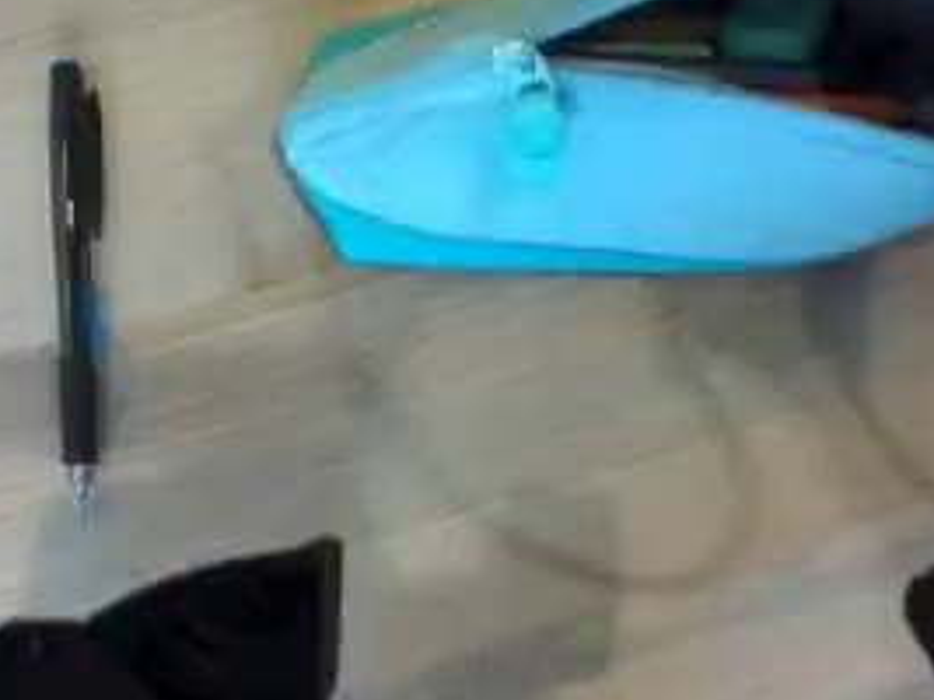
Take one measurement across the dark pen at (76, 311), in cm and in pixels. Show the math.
True size ≈ 14.0 cm
Edge pixels: (76, 61), (76, 502)
Apparent size = 502 − 61 = 441 px
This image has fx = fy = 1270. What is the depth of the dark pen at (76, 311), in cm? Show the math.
Depth = focal length × true size / apparent size = 1270 × 14.0 / 441 = 40.3 cm
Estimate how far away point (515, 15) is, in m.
0.350
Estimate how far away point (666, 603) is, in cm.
45.0
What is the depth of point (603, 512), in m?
0.446
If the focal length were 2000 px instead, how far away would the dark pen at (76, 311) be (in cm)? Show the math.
Depth = focal length × true size / apparent size = 2000 × 14.0 / 441 = 63.5 cm
